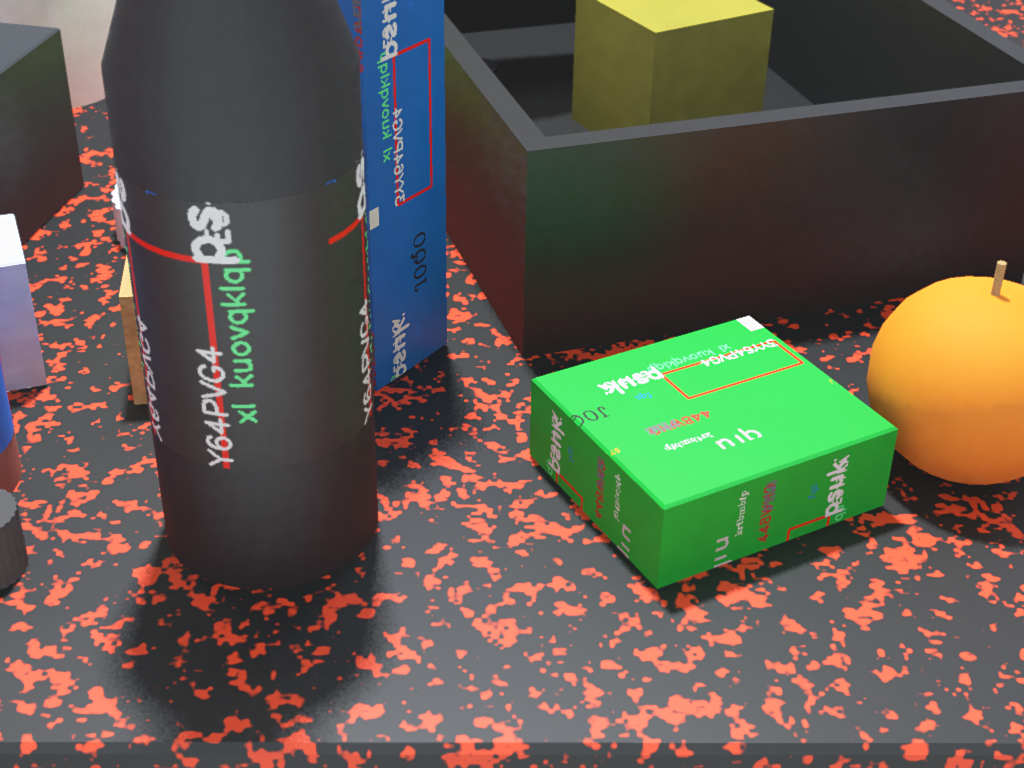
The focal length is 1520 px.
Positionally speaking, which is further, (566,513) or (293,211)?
(566,513)

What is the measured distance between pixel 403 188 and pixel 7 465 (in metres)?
0.14

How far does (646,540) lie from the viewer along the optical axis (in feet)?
1.34

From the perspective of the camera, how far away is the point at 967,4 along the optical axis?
2.659 ft

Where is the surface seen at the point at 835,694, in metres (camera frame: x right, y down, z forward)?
(0.081, 0.077, 0.378)

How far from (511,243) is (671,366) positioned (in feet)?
0.26

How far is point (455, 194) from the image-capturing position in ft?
1.84

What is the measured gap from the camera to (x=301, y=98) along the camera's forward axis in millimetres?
338

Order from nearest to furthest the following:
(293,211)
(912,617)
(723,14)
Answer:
(293,211) → (912,617) → (723,14)

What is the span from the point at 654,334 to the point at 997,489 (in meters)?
0.13

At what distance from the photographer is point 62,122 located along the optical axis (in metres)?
0.58

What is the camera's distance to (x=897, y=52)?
0.61 meters

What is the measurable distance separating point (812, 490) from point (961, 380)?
51 mm

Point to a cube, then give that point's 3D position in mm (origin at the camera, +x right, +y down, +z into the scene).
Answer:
(668, 60), at (62, -129, 604)

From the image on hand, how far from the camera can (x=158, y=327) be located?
0.37 meters

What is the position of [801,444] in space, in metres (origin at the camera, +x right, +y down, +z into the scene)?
(0.080, 0.017, 0.418)

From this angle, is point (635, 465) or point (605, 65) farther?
point (605, 65)

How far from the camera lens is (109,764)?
1.188 ft
